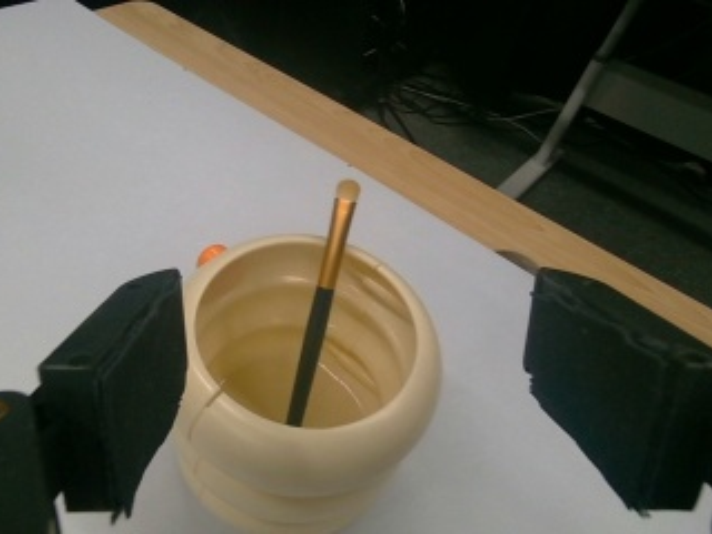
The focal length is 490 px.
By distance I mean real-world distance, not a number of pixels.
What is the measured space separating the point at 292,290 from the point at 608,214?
161.7 cm

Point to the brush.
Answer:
[321, 301]

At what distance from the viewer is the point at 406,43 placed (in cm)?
180.1

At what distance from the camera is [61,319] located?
25.5 cm

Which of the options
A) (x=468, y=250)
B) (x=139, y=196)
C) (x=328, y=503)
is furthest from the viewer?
(x=468, y=250)

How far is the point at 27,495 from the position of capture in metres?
0.044

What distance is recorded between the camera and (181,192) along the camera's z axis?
1.113 ft

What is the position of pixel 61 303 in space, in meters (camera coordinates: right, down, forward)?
(-0.168, 0.021, 0.261)

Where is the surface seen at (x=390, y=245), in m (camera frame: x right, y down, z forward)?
(0.023, -0.015, 0.347)

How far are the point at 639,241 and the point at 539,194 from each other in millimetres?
319

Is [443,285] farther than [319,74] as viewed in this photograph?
No

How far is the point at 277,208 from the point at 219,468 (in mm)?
224

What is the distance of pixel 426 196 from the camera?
0.424 meters

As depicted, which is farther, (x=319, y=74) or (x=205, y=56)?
(x=319, y=74)

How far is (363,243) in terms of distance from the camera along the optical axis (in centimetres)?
34.3

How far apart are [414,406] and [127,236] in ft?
0.751

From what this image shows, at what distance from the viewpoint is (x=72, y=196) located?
0.316m

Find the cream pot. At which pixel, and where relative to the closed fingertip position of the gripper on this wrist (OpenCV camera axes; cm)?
(312, 461), offset (-1.2, 5.2, 3.2)

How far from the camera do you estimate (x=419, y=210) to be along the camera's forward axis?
377 millimetres
